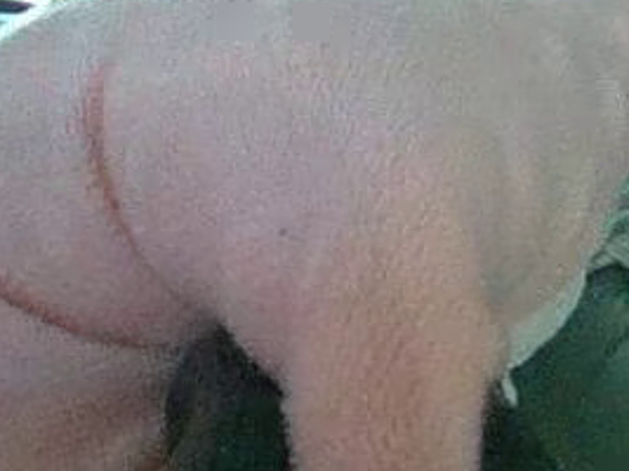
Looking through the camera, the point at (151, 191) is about 0.08 m away.
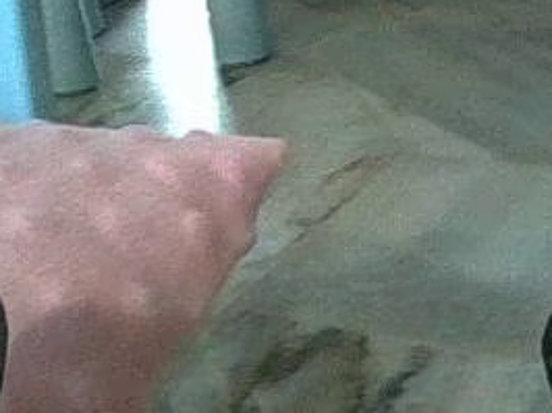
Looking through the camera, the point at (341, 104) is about 1.12 m away.
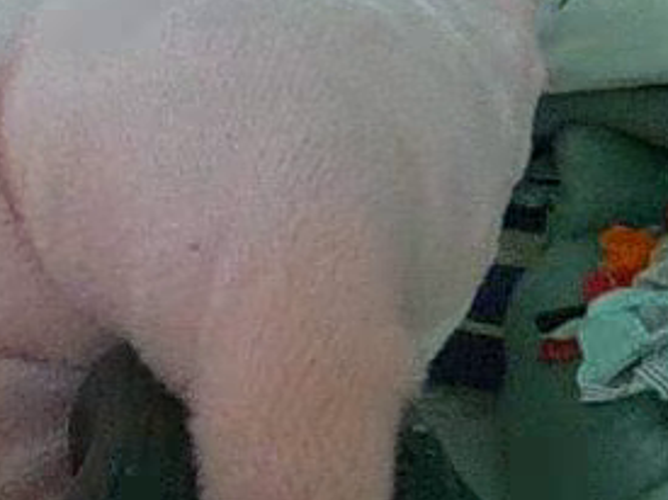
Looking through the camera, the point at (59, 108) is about 0.09 m away.
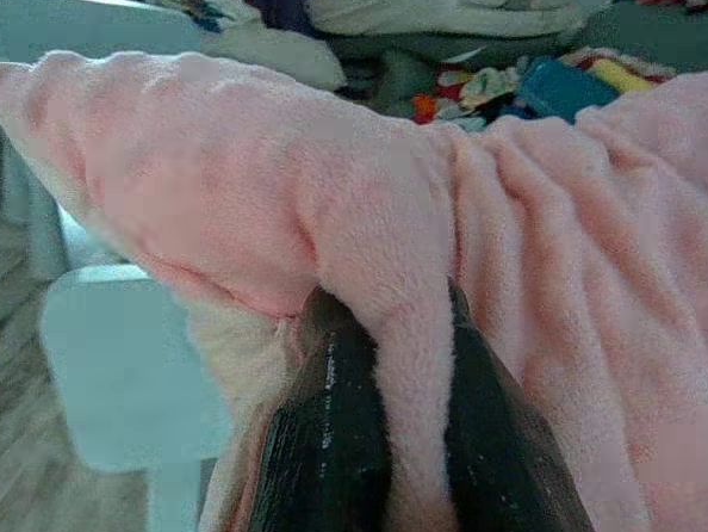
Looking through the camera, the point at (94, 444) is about 0.39 m away.
